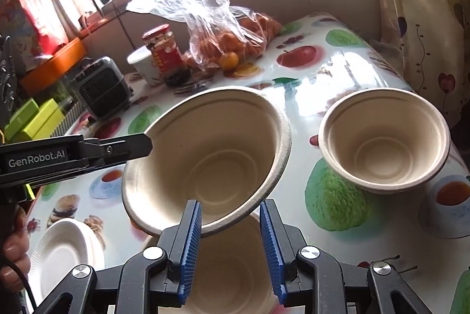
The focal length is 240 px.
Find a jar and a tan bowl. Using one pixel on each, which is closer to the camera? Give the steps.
Jar: at (159, 39), depth ≈ 45.8 cm
Tan bowl: at (220, 151), depth ≈ 21.3 cm
Compare the depths: 21.3 < 45.8
Closer: tan bowl
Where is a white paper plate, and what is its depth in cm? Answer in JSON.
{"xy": [68, 245], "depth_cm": 26.6}
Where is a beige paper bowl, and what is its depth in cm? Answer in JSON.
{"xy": [231, 300], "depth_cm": 18.1}
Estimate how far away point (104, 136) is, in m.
0.487
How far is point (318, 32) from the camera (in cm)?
47.6
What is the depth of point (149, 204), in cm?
17.4
